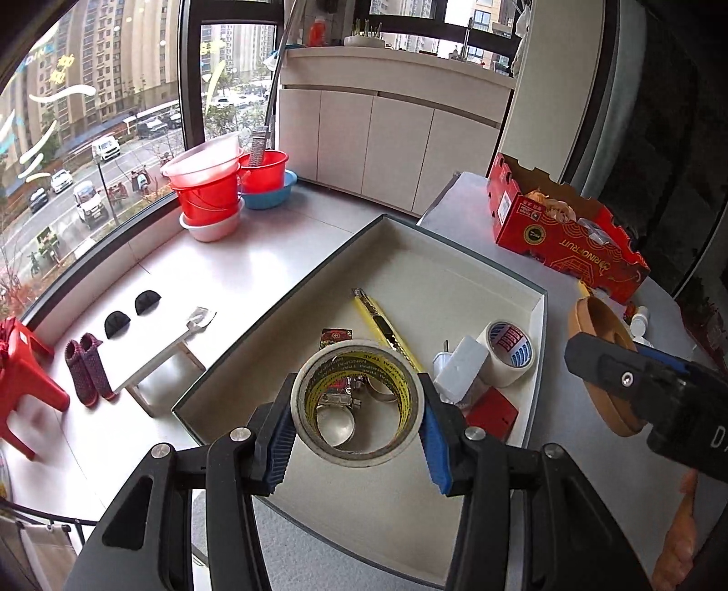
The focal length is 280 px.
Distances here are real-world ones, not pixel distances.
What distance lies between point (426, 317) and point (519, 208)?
21.4 centimetres

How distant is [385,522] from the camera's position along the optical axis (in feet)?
0.448

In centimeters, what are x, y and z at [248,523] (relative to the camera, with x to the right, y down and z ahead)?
(-2.5, 4.8, 4.7)

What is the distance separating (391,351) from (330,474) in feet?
0.352

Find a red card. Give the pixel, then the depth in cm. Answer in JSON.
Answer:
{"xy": [493, 414], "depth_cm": 18.0}

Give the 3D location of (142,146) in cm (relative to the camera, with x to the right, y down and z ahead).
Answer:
(-99.3, -76.3, 83.4)

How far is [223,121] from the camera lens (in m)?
1.122

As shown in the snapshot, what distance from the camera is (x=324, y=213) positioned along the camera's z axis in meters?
1.337

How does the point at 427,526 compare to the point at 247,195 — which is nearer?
the point at 427,526

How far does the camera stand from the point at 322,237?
1208 millimetres

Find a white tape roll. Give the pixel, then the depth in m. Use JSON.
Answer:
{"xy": [359, 400], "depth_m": 0.179}

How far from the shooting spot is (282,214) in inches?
51.53

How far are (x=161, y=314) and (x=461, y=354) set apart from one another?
2.433 ft

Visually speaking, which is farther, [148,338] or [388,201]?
[388,201]

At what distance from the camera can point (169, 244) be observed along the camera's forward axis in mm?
1099

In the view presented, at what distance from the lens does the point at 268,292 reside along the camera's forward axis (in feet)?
3.176

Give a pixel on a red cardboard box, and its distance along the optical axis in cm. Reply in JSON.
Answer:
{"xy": [568, 237], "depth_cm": 30.0}

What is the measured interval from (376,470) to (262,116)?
1745 millimetres

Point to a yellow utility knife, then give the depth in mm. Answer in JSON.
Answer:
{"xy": [386, 328], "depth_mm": 214}

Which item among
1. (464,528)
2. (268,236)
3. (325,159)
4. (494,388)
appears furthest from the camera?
(325,159)

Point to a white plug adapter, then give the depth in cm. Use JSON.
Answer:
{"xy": [459, 368], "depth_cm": 18.2}

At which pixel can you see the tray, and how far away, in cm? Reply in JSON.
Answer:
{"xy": [454, 268], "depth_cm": 29.5}

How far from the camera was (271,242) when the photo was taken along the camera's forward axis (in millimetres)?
1157
